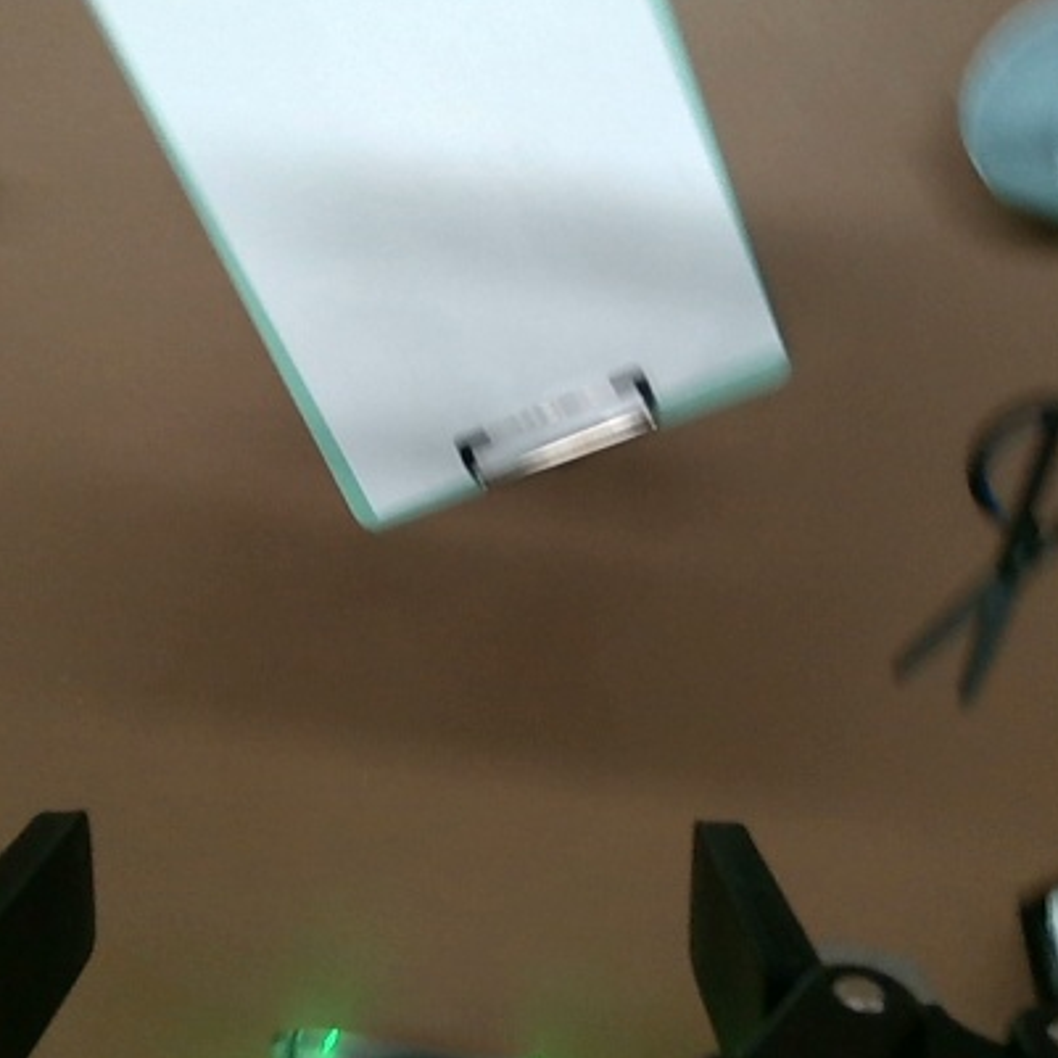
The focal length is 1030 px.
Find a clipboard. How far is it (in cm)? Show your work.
Location: (410, 154)
Opposite edges: (196, 208), (680, 34)
Size in the image = √((680 - 196)² + (208 - 34)²) = 514 px
Physical size ≈ 22.5 cm
Depth = focal length · physical size / size in the image = 1030 · 22.5 / 514 = 45.1 cm
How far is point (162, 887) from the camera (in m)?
0.625
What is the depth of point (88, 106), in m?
0.453
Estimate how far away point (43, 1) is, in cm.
43.8
